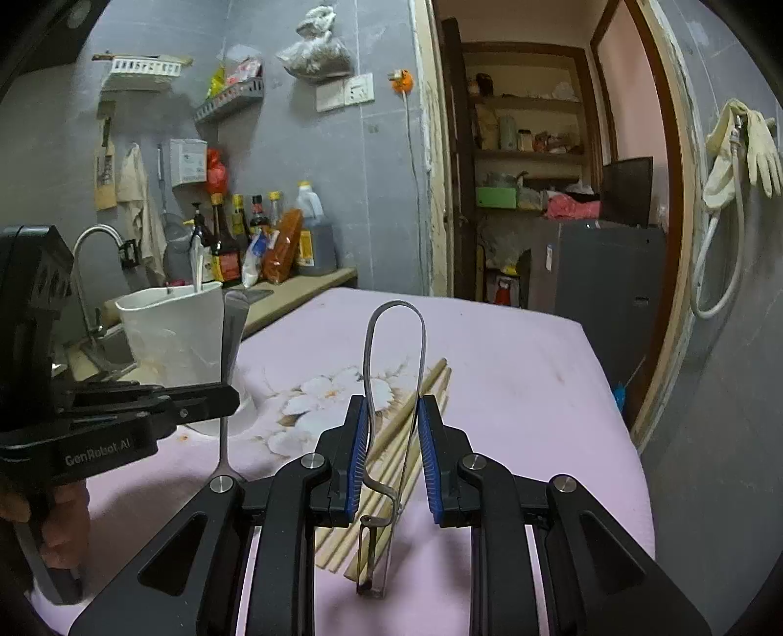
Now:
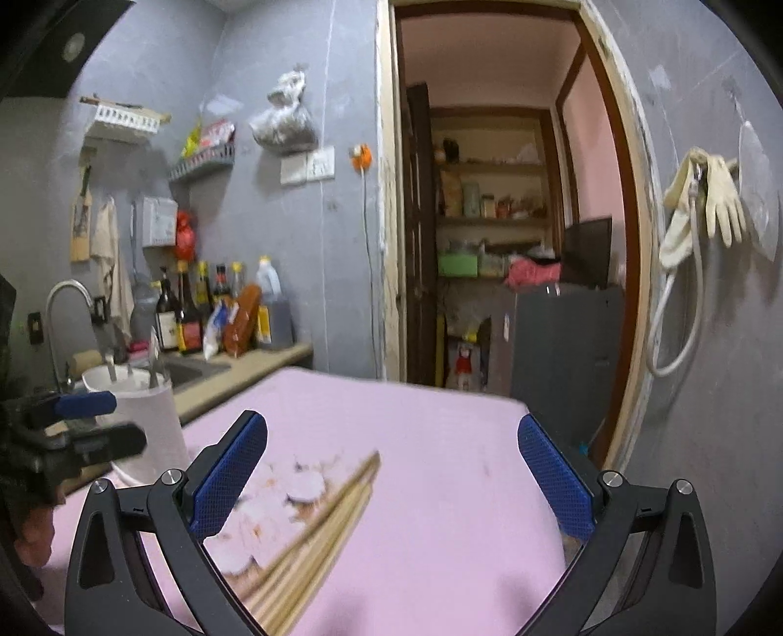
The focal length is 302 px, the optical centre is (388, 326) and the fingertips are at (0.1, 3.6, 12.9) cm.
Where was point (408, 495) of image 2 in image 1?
[485, 400]
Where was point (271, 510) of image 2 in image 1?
[334, 421]
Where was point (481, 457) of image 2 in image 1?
[552, 365]
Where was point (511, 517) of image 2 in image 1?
[589, 420]
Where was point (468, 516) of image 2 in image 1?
[549, 420]
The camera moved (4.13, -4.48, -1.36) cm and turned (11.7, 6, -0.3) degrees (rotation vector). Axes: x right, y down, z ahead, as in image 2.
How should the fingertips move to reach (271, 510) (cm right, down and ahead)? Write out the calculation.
Match in image 1: (334, 421)
Lens distortion: too large to triangulate
Estimated depth ≈ 23.3 cm
Right of the camera ≈ -11.1 cm
Down from the camera ≈ 17.5 cm
Offset = (right, down, depth) - fingertips = (-11.1, 17.5, 23.3) - (0.1, 3.6, 12.9) = (-11.2, 13.9, 10.4) cm
Between the fingers? no
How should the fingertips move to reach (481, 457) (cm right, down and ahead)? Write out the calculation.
Match in image 1: (552, 365)
Lens distortion: too large to triangulate
Estimated depth ≈ 31.4 cm
Right of the camera ≈ 10.8 cm
Down from the camera ≈ 15.1 cm
Offset = (right, down, depth) - fingertips = (10.8, 15.1, 31.4) - (0.1, 3.6, 12.9) = (10.7, 11.5, 18.5) cm
Between the fingers? no
